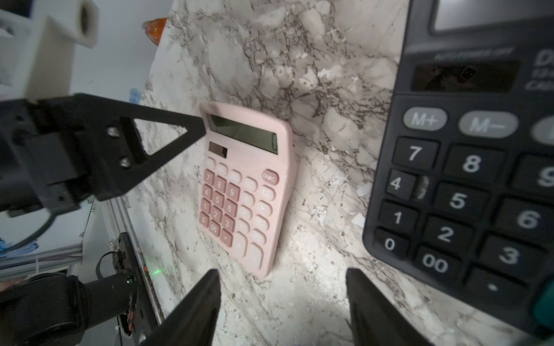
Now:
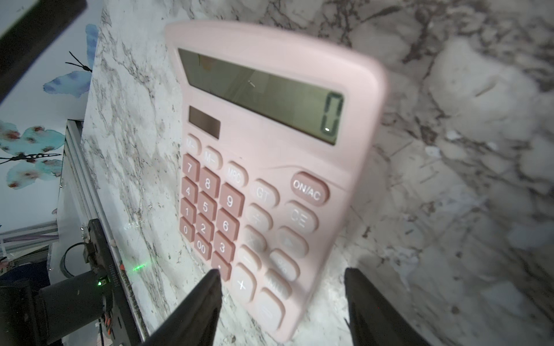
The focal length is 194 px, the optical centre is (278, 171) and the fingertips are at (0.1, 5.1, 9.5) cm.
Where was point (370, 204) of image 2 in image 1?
[304, 186]
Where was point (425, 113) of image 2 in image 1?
[322, 139]
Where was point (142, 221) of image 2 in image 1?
[167, 225]
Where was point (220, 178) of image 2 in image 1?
[227, 180]
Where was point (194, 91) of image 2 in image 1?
[213, 133]
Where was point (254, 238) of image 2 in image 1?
[245, 211]
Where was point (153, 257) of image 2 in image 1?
[174, 253]
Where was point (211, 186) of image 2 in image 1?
[221, 186]
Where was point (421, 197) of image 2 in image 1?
[325, 179]
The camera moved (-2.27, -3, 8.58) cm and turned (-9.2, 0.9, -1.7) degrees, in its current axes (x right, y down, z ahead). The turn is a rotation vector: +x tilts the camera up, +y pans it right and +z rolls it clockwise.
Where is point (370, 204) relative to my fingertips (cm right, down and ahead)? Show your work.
Same point in image 1: (304, 186)
Lens distortion: small
Without the rotation = (304, 186) rotated by (9.2, -0.9, 1.7) degrees = (301, 156)
Disparity in x = 301 - 370 = -69 px
Pixels from centre = 301 - 278 = 23 px
Depth = (focal length · move right - pixels from centre · move ahead) / disparity = (194 · (-2.27) - 23 · 8.58) / (-69) = (-440.38 - 197.34) / (-69) = -637.72 / (-69) = 9.2 cm
Right of the camera = (x - centre x) · depth / focal length = (370 - 278) · 9.2 / 194 = 4.4 cm
Down from the camera = (y - centre y) · depth / focal length = (204 - 171) · 9.2 / 194 = 1.6 cm
From the fingertips = (right, down, depth) - fingertips = (4.4, 1.6, 9.2) - (0.1, 5.1, 9.5) = (4.3, -3.5, -0.3) cm
Between the fingers? no
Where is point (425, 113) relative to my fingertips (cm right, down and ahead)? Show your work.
Same point in image 1: (322, 139)
Lens distortion: small
Without the rotation = (322, 139) rotated by (9.2, -0.9, 1.7) degrees = (322, 107)
Disparity in x = 322 - 425 = -103 px
Pixels from centre = 322 - 278 = 44 px
Depth = (focal length · move right - pixels from centre · move ahead) / disparity = (194 · (-2.27) - 44 · 8.58) / (-103) = (-440.38 - 377.52) / (-103) = -817.9 / (-103) = 7.9 cm
Right of the camera ≈ 6.0 cm
Down from the camera ≈ -2.2 cm
From the fingertips = (right, down, depth) - fingertips = (6.0, -2.2, 7.9) - (0.1, 5.1, 9.5) = (5.9, -7.3, -1.6) cm
Between the fingers? no
